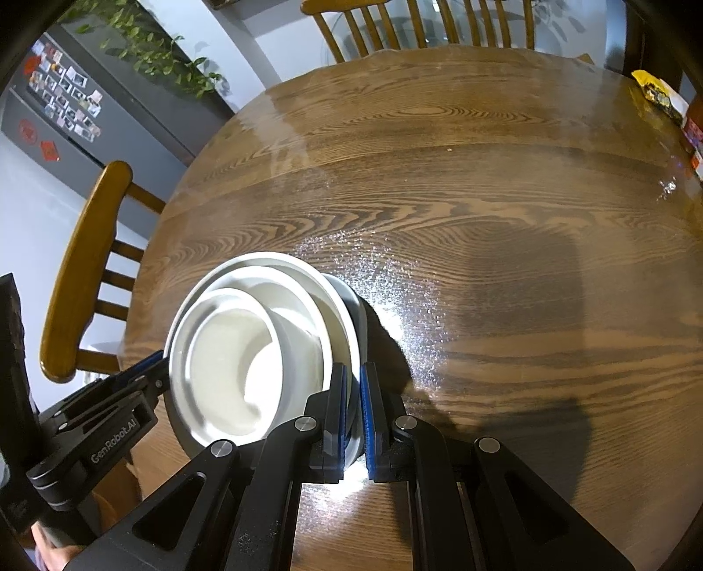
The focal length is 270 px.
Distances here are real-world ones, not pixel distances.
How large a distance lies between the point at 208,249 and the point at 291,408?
0.251 meters

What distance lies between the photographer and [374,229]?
21.8cm

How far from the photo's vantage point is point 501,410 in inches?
5.65

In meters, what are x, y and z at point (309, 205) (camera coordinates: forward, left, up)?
(0.251, 0.038, 0.092)

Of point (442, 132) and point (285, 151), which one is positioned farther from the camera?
point (285, 151)

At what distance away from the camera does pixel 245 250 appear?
0.260 m

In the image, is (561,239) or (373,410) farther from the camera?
(561,239)

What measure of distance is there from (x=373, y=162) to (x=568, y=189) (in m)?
0.193

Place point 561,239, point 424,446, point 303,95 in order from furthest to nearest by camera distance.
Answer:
point 303,95, point 561,239, point 424,446

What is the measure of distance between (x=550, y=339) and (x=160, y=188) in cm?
132.5

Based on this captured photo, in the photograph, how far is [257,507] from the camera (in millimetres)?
45

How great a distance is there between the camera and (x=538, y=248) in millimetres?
167

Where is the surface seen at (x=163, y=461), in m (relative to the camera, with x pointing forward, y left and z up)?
(0.212, 0.211, -0.183)

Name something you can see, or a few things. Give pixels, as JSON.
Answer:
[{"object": "grey refrigerator", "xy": [65, 105]}]

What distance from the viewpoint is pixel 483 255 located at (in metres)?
0.181

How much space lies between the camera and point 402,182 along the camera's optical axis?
0.225 m

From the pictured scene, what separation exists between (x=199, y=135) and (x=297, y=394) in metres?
1.287

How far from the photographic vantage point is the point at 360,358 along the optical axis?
0.377 feet
